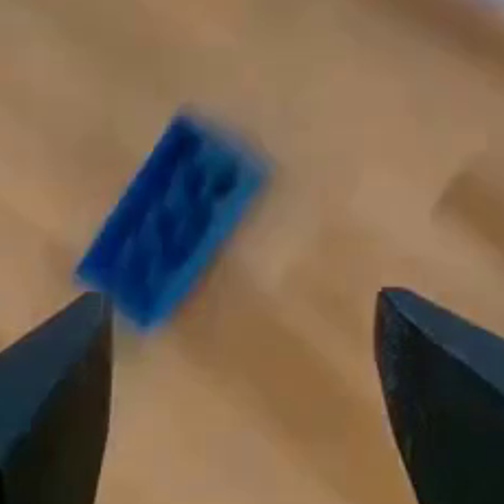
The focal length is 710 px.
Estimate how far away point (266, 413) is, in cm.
23.7
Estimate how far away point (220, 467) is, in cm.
24.1
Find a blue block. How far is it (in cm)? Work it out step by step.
Pixel: (172, 224)
Endpoints: (123, 188), (215, 251)
Span in pixels = √((215 - 123)² + (251 - 188)²) = 112 px
True span ≈ 3.6 cm
Depth = focal length × true span / span in pixels = 710 × 3.6 / 112 = 22.8 cm
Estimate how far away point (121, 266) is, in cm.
23.1
